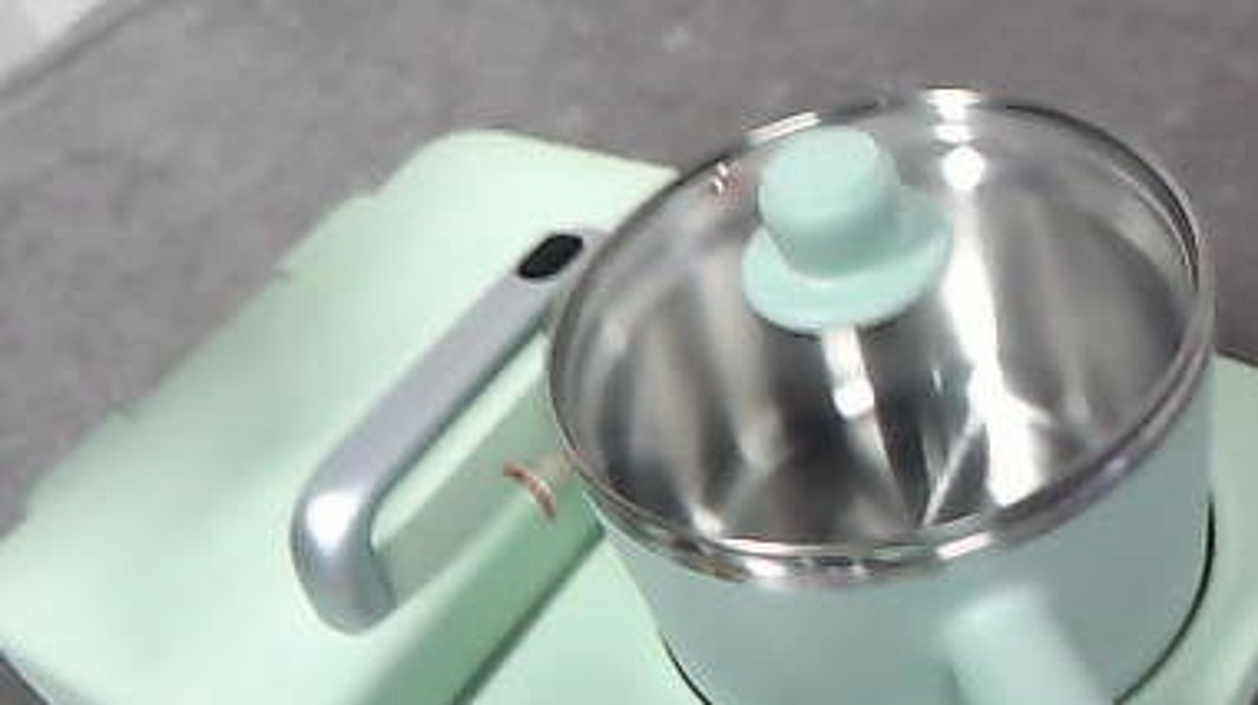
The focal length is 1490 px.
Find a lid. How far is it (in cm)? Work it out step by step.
Pixel: (888, 335)
Endpoints: (559, 429), (1195, 243)
Size in the image = √((1195 − 559)² + (429 − 243)²) = 663 px
Actual size ≈ 15.2 cm
Distance from the camera = focal length × actual size / size in the image = 1490 × 15.2 / 663 = 34.2 cm
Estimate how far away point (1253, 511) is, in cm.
39.5
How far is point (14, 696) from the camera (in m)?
0.559
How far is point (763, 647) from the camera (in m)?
0.345
